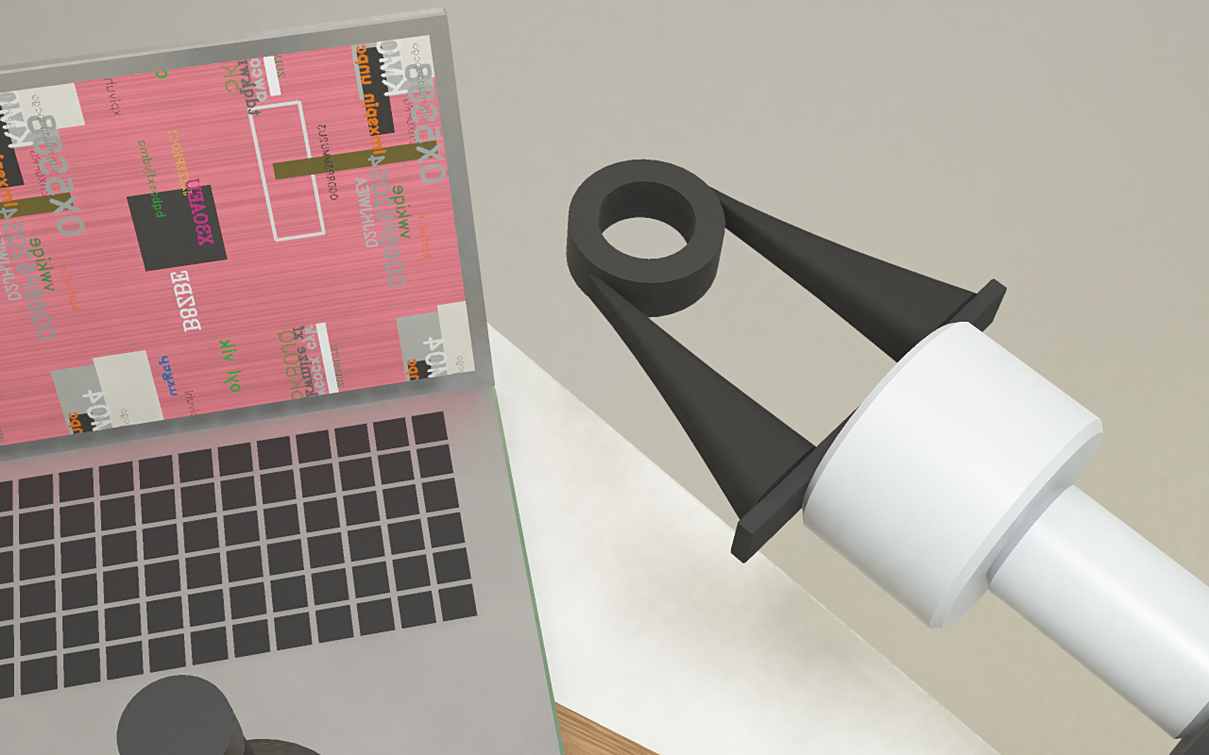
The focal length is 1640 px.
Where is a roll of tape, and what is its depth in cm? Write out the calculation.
Position in the image: (654, 200)
Edges: (568, 222), (721, 251)
Size in pixels = √((721 - 568)² + (251 - 222)²) = 156 px
True size ≈ 5.0 cm
Distance = focal length · true size / size in pixels = 1640 · 5.0 / 156 = 52.6 cm
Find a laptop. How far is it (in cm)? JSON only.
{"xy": [256, 400], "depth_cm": 80.3}
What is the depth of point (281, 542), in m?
0.774
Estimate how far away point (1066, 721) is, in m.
1.554
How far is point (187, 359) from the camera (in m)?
0.784
